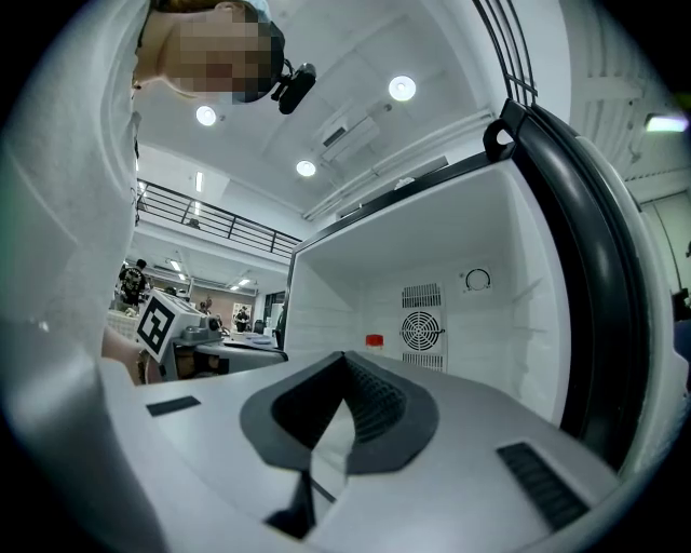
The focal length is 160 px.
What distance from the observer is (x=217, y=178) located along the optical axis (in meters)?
3.33

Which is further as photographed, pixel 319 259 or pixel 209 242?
pixel 209 242

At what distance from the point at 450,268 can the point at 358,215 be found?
0.737ft

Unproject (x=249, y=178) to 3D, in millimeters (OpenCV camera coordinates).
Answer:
(-2623, -2496, 3675)

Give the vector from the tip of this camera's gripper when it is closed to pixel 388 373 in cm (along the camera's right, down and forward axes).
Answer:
(2.8, 0.0, -3.1)

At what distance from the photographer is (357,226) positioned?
0.742ft

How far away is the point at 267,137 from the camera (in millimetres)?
2879

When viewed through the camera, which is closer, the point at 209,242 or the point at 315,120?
the point at 315,120

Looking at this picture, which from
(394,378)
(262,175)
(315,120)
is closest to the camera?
(394,378)

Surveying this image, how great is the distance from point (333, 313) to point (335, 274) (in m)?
0.10

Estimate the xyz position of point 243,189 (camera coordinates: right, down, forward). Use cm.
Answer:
(-292.1, -230.1, 386.1)

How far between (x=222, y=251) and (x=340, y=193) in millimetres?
3433

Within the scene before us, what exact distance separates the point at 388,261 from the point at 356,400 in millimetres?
279

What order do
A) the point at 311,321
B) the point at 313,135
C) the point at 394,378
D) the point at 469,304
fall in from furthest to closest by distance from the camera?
the point at 313,135 > the point at 311,321 > the point at 469,304 > the point at 394,378

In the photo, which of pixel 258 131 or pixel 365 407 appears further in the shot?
pixel 258 131

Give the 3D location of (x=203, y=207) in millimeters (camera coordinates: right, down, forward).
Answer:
(-3583, -1579, 3135)

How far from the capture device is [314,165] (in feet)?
12.21

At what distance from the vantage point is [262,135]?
2814 millimetres

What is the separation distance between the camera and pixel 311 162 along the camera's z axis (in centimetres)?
361.9

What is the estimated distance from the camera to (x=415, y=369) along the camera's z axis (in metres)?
0.08

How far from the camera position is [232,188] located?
3630 mm

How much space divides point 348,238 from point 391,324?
9.52 inches

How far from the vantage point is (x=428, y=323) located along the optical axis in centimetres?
31.1

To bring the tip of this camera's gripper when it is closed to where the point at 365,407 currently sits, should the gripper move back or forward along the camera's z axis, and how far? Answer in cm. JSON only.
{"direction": "back", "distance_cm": 2.9}

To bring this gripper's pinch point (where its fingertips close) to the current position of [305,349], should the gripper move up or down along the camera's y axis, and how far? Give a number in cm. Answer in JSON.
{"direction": "down", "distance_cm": 10.9}

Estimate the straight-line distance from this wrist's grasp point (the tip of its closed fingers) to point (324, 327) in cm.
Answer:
26.9

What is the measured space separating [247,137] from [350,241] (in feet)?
15.01
